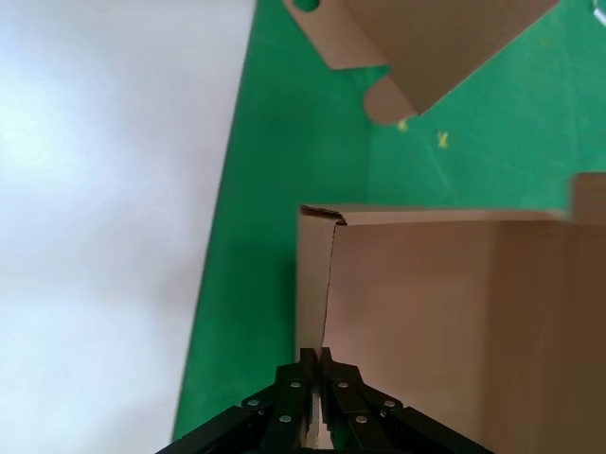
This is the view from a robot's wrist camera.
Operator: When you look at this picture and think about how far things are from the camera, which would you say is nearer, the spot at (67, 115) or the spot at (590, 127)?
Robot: spot at (67, 115)
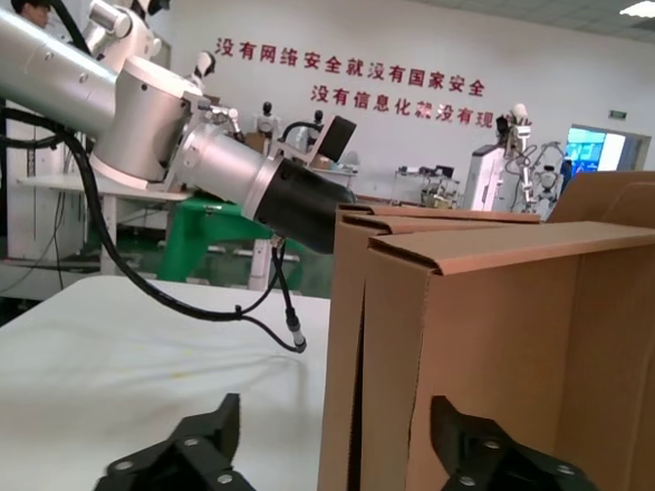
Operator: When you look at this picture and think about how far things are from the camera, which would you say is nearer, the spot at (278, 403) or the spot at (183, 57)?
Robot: spot at (278, 403)
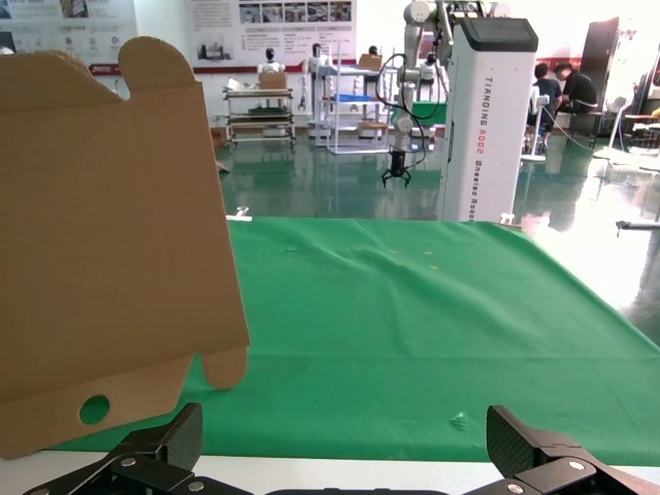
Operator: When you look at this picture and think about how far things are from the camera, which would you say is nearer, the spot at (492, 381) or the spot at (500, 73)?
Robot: spot at (492, 381)
